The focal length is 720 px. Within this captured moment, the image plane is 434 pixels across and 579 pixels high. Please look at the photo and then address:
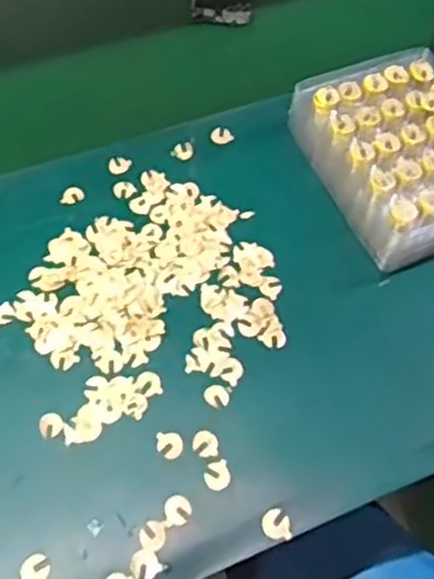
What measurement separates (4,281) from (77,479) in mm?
168

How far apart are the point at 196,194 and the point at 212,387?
0.17m

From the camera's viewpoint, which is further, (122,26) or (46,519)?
(122,26)

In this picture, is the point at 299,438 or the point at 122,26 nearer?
the point at 299,438

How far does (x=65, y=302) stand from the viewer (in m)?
0.58

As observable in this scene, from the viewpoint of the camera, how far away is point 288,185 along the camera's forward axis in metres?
0.64

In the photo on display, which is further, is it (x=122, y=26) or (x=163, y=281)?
(x=122, y=26)

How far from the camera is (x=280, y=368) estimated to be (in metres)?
0.57

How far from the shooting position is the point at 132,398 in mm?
548

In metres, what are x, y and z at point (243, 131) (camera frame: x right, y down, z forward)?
(0.026, -0.152, 0.673)

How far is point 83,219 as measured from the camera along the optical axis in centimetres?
61.5

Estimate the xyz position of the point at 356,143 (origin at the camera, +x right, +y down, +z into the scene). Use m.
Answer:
(0.117, -0.124, 0.596)

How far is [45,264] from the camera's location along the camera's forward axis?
0.59 meters

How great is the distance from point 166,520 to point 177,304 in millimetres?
158

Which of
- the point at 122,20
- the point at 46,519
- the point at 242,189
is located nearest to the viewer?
the point at 46,519

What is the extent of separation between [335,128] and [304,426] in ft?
0.80

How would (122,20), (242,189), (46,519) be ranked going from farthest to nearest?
(122,20)
(242,189)
(46,519)

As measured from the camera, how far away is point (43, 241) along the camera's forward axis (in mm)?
603

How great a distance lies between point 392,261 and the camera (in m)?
0.59

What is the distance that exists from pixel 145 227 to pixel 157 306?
7.4 centimetres

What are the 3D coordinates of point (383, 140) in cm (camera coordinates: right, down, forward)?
(14.1, -12.7, 60.0)

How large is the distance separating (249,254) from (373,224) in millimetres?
104

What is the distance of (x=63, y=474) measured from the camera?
0.52 m
